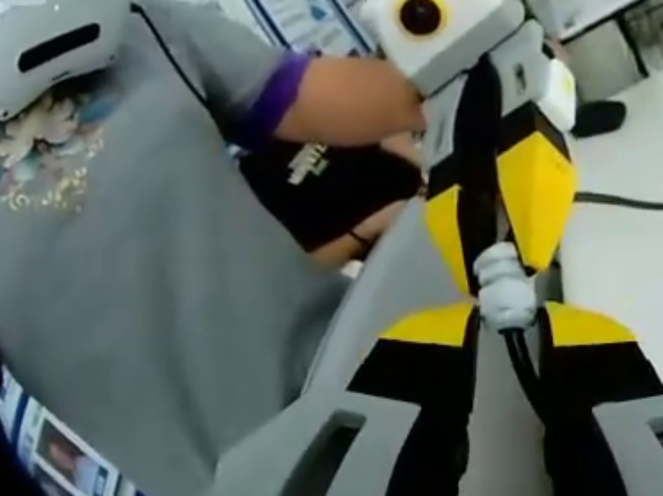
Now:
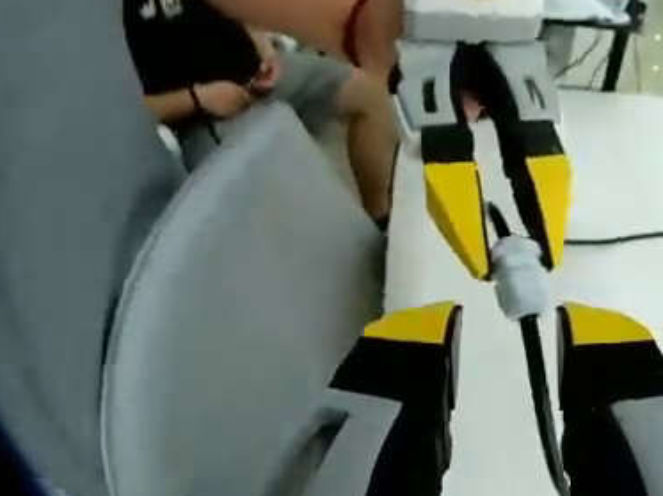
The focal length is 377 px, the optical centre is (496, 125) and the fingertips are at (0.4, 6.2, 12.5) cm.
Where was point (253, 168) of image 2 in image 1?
[398, 262]
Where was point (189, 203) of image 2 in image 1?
[349, 309]
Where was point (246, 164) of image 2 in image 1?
[391, 262]
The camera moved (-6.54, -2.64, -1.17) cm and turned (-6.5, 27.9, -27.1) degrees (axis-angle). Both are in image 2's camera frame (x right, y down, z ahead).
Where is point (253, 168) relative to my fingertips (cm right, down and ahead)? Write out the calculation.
Same point in image 1: (398, 262)
Lens distortion: too large to triangulate
Depth by eye: about 24.4 cm
Right of the camera: about -18.6 cm
Down from the camera: about 3.2 cm
From the fingertips = (right, down, depth) - fingertips = (-18.6, 3.2, 24.4) - (0.4, 6.2, 12.5) = (-19.0, -3.0, 11.9) cm
Would closing now pinch that exact spot? no
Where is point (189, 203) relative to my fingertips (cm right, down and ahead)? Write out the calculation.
Same point in image 1: (349, 309)
Lens distortion: too large to triangulate
Depth by eye: about 18.7 cm
Right of the camera: about -20.6 cm
Down from the camera: about 5.2 cm
From the fingertips = (right, down, depth) - fingertips = (-20.6, 5.2, 18.7) - (0.4, 6.2, 12.5) = (-21.0, -1.0, 6.2) cm
Would closing now pinch that exact spot? no
